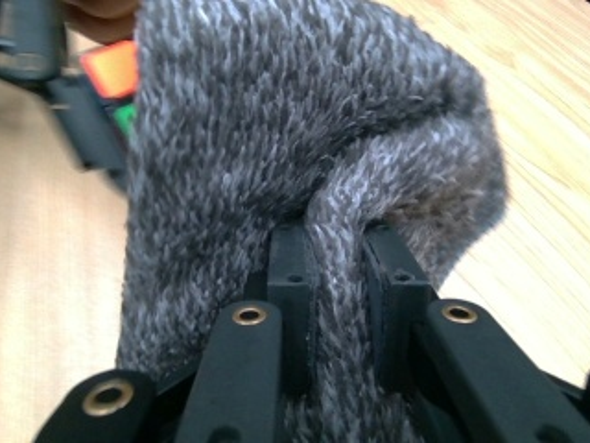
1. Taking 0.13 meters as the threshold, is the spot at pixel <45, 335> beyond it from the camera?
Yes.
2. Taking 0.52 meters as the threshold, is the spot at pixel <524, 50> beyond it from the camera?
No.
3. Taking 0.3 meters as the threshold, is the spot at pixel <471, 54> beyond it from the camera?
Yes.
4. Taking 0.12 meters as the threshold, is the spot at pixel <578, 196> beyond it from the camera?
Yes.
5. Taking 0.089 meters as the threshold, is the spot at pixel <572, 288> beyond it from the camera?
Yes.
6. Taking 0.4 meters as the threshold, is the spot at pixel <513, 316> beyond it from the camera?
No.
